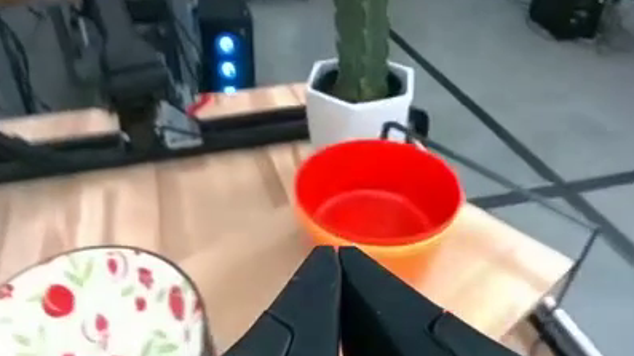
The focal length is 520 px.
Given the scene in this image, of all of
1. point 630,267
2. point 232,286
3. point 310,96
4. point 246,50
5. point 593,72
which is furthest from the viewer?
point 593,72

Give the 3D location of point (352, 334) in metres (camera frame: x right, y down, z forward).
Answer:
(0.006, 0.028, 0.094)

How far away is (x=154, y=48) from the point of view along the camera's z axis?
26.99 inches

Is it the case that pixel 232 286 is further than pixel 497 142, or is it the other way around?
pixel 497 142

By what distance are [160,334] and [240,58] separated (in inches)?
88.67

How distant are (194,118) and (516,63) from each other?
9.342ft

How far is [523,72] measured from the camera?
3.08m

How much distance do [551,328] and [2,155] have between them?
27.24 inches

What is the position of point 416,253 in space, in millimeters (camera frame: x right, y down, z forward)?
(63, 48, 334)

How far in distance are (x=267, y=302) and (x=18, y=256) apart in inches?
15.21

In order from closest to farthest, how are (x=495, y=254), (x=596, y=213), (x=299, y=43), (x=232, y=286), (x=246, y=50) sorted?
(x=232, y=286) < (x=495, y=254) < (x=596, y=213) < (x=246, y=50) < (x=299, y=43)

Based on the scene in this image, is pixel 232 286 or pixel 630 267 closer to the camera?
pixel 232 286

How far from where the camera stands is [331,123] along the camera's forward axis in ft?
2.10

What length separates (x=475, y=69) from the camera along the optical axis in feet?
10.15

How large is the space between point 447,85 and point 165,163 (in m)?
2.43

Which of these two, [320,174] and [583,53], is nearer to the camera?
[320,174]

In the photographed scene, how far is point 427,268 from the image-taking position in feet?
1.20

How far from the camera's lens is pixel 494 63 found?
10.440 feet

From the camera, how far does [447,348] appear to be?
0.217ft

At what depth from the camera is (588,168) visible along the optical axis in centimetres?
229.6

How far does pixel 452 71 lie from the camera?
308.8 cm

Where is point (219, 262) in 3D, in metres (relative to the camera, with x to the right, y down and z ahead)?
(-0.074, 0.064, 0.389)

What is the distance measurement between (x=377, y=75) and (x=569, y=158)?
201.3 cm
